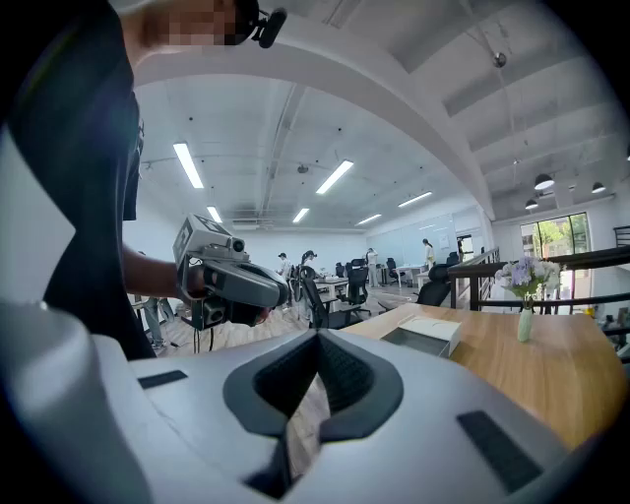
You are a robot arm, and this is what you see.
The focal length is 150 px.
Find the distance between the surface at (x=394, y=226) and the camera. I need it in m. Roughly 5.503 m.
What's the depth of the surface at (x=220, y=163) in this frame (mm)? Somewhere near 2485 mm.
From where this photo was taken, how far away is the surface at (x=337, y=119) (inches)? Around 82.3 in.
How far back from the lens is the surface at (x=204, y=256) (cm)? It's about 15.9 cm away.
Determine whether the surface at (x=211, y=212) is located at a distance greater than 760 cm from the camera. no
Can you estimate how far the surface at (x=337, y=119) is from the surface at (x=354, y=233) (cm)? It comes to 477.4 cm.
